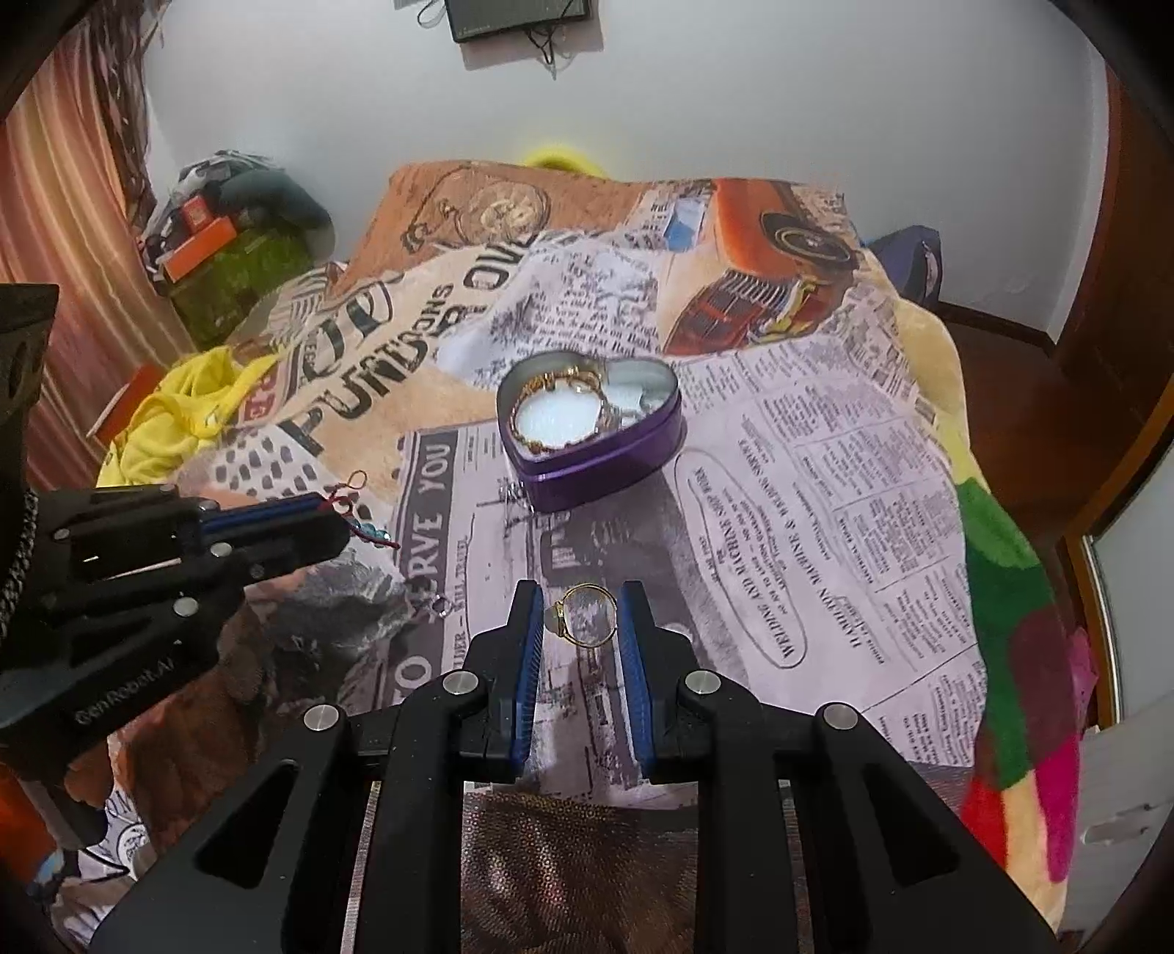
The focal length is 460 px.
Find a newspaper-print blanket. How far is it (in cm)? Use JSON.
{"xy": [808, 514], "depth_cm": 19.1}
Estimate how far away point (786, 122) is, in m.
0.882
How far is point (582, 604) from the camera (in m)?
0.178
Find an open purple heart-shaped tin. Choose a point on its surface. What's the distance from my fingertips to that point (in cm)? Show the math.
Where the fingertips would meet: at (576, 610), depth ~ 12.9 cm
Open purple heart-shaped tin: at (610, 470), depth ~ 21.5 cm
Forward = object depth - fingertip depth = 21.5 - 12.9 = 8.6 cm
Right of the fingertips ~ 1.7 cm
Down from the fingertips ~ -4.3 cm
Distance = sqrt(forward**2 + right**2 + down**2) = sqrt(8.6**2 + 1.7**2 + (-4.3)**2) = 9.8 cm
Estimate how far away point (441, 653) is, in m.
0.170
